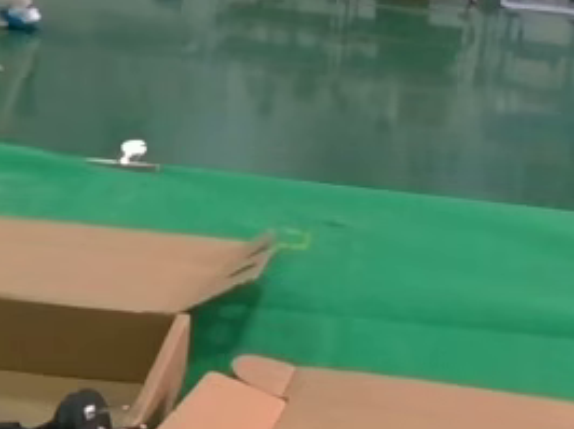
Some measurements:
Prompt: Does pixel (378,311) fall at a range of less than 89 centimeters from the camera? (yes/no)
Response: yes

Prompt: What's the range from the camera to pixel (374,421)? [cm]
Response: 47.9

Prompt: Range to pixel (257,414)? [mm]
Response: 473

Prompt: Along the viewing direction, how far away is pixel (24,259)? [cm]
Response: 63.5

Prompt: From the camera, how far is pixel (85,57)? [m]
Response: 4.472

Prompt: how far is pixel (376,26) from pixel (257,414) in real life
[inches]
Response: 204.3

